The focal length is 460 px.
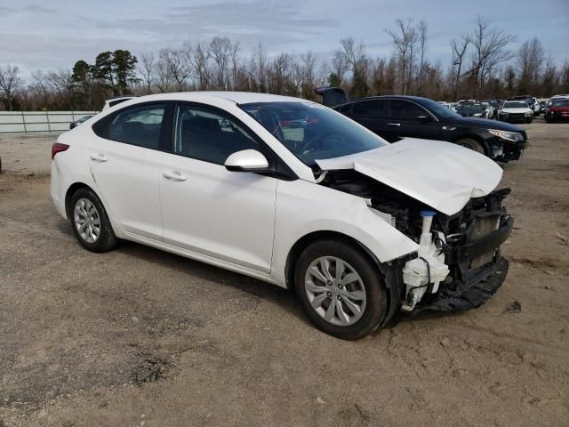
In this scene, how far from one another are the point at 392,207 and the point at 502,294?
5.32ft

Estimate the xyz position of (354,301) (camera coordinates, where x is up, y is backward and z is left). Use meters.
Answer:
(-0.61, -3.26, -0.49)

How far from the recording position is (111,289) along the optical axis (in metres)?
4.23

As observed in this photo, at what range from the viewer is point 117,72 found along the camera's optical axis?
5584 centimetres

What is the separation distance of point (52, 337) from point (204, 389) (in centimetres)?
135

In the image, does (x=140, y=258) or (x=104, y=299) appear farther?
(x=140, y=258)

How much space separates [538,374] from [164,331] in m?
2.58

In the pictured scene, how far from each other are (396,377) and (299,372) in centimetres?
61

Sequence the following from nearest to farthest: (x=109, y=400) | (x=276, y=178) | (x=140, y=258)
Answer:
(x=109, y=400) → (x=276, y=178) → (x=140, y=258)

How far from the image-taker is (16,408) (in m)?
2.63

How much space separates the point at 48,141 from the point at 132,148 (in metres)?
21.1

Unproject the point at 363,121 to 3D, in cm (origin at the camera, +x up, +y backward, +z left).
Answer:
(224, -1130, -191)

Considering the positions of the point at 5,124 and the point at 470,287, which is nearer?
the point at 470,287

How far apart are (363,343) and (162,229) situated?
2092 mm

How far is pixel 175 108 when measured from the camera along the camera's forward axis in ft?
13.9

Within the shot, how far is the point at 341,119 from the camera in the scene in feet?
15.1

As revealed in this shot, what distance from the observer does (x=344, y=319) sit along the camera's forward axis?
3.30 meters

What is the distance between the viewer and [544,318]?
3660 millimetres

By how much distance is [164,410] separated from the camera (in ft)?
8.66

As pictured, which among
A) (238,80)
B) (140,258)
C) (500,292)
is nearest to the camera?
(500,292)

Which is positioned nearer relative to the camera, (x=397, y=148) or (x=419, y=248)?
(x=419, y=248)

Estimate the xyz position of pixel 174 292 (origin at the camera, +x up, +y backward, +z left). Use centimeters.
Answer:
(-71, -418, 99)

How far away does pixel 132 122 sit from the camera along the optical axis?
4.62 m
